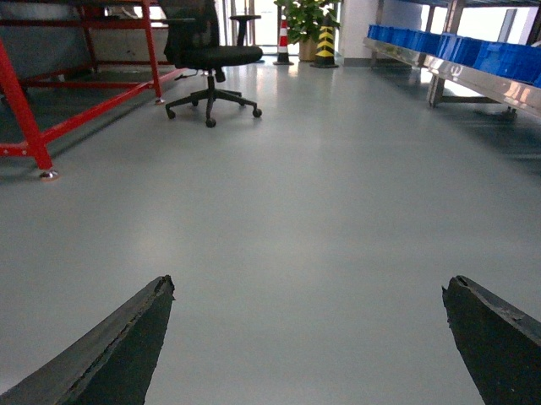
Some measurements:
Question: Of pixel x=474, y=356 and pixel x=480, y=46, which one is farther from the camera?
Answer: Pixel x=480, y=46.

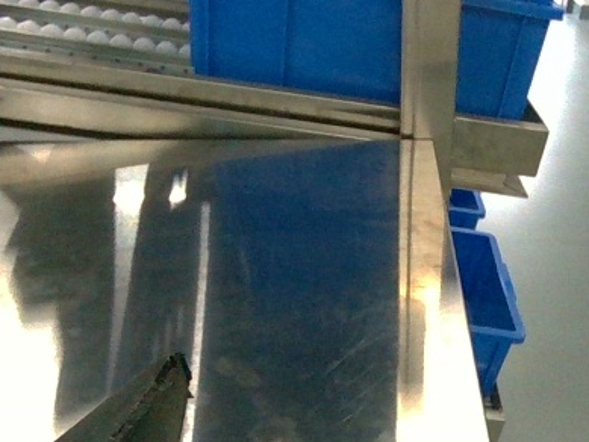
Question: Of pixel x=141, y=6 and pixel x=356, y=368, which one is farther from the camera?
Answer: Pixel x=141, y=6.

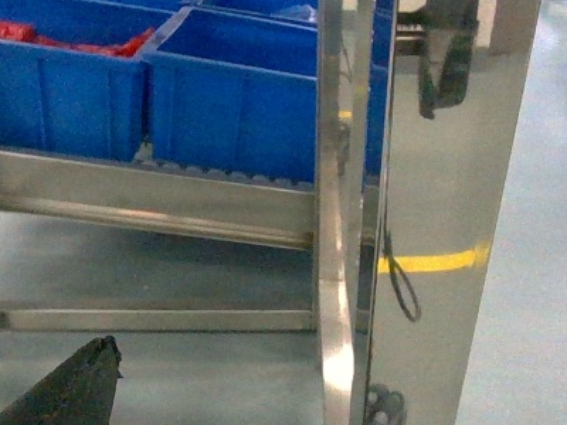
Question: Of pixel x=84, y=199 and pixel x=124, y=36, which one is farther from the camera?
Answer: Pixel x=124, y=36.

